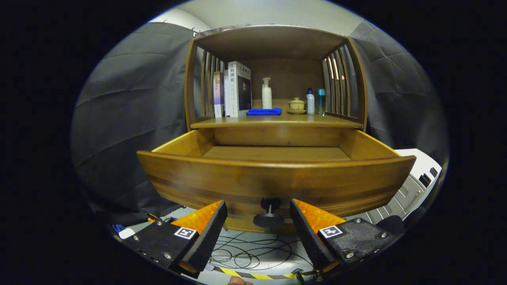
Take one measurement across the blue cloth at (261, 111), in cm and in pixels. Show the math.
True span: about 13.5 cm
Edges: (248, 112), (281, 111)
Apparent span = sqrt((281 - 248)^2 + (112 - 111)^2) = 33 px
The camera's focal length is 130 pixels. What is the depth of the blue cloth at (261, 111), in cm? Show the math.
Distance from the camera = focal length * true span / apparent span = 130 * 13.5 / 33 = 53.2 cm
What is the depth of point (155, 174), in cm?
19.3
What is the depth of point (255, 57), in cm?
51.7
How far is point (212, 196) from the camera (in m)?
0.181
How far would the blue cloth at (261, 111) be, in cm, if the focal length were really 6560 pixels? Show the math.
Distance from the camera = focal length * true span / apparent span = 6560 * 13.5 / 33 = 2683.6 cm
